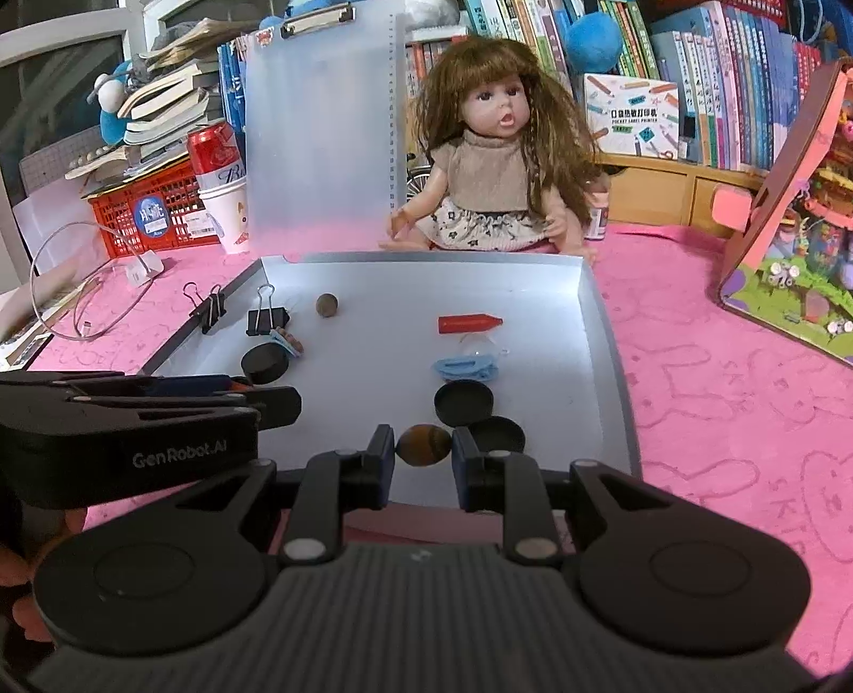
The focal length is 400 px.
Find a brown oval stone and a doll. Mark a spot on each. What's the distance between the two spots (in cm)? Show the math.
Brown oval stone: at (424, 445), depth ~ 14.7 cm
Doll: at (496, 160), depth ~ 36.0 cm
Offset in the image plane ~ 22.8 cm
Depth offset = 36.0 - 14.7 = 21.3 cm
Distance = sqrt(offset in the image plane**2 + depth offset**2) = sqrt(22.8**2 + 21.3**2) = 31.2 cm
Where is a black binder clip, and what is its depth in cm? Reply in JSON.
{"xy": [267, 320], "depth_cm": 30.4}
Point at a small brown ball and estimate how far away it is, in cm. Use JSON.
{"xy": [327, 305], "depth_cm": 31.4}
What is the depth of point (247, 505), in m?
0.066
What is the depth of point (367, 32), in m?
0.357
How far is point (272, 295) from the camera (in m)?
0.358
